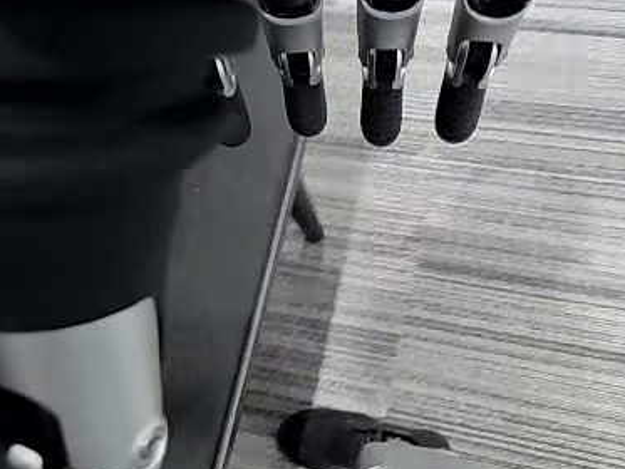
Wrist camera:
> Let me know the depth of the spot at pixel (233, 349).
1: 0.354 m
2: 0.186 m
1
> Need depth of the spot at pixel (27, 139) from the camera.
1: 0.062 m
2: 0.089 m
1
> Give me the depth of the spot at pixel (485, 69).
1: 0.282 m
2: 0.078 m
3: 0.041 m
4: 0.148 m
4
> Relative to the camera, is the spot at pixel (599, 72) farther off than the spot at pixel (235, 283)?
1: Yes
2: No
1
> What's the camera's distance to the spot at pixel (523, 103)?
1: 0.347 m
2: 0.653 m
2
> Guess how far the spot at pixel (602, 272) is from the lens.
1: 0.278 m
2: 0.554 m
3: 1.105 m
2
